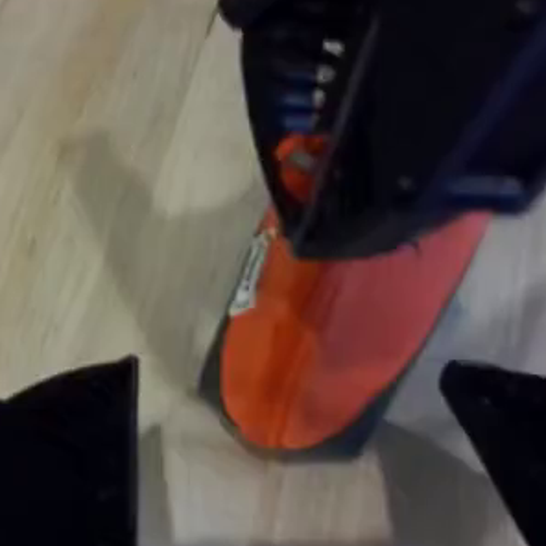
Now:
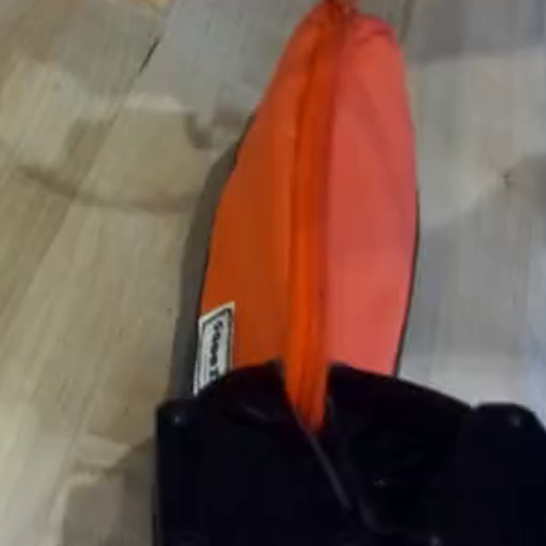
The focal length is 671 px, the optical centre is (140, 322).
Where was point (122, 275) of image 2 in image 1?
[211, 224]
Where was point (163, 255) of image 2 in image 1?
[246, 198]
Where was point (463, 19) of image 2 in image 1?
out of view
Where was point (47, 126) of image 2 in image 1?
[132, 109]
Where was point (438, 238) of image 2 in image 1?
hidden
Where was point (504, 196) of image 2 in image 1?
out of view
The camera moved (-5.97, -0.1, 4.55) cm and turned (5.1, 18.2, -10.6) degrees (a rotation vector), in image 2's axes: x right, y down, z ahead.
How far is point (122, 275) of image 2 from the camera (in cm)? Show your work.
Match in image 1: (211, 224)
Lens distortion: small
Corrected for the turn = (211, 224) rotated by (-5.1, -18.2, 10.6) degrees = (8, 278)
Shift in x = 8 - 122 = -114 px
Pixels from centre = 8 - 140 = -132 px
Depth = (focal length · move right - pixels from centre · move ahead) / shift = (671 · (-5.97) - (-132) · 4.55) / (-114) = (-4005.87 - (-600.6)) / (-114) = -3405.27 / (-114) = 29.9 cm
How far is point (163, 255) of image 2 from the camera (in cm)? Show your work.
Match in image 1: (246, 198)
Lens distortion: small
Corrected for the turn = (246, 198) rotated by (-5.1, -18.2, 10.6) degrees = (47, 261)
Shift in x = 47 - 163 = -116 px
Pixels from centre = 47 - 140 = -93 px
Depth = (focal length · move right - pixels from centre · move ahead) / shift = (671 · (-5.97) - (-93) · 4.55) / (-116) = (-4005.87 - (-423.15)) / (-116) = -3582.72 / (-116) = 30.9 cm
